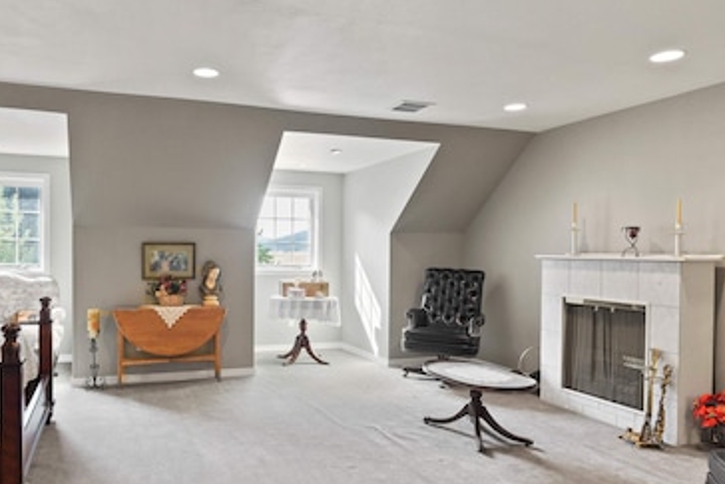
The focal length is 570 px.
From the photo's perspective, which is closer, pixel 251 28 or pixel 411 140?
pixel 251 28

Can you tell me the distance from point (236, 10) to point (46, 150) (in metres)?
3.69

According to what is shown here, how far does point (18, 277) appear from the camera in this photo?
5210 millimetres

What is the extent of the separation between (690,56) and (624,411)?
2.27 meters

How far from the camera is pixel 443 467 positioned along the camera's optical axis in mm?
3140

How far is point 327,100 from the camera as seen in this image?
13.5 ft

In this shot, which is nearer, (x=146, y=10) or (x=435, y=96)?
(x=146, y=10)

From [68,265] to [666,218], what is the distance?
5344mm

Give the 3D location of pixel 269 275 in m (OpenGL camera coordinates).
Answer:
(-1.11, -0.40, -6.50)

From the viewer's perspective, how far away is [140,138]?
418 cm

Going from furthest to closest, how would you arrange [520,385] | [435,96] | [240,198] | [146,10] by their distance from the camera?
[240,198] → [435,96] → [520,385] → [146,10]

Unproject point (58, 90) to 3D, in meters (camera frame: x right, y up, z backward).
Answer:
(-2.07, 1.03, -3.67)

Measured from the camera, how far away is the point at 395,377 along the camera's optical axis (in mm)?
5389

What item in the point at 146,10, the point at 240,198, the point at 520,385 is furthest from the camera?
the point at 240,198

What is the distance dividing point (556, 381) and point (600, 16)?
288cm

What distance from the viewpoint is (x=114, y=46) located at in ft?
9.48

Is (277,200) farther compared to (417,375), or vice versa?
(277,200)

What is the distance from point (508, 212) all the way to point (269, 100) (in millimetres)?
2741

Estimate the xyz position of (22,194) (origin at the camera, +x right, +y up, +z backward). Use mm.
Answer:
(-3512, 495, -5479)

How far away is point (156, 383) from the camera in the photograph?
15.6 ft

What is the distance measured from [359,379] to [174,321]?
1.77 meters

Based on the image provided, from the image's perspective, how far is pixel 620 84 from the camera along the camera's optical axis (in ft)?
12.9

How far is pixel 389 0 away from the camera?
2466 millimetres
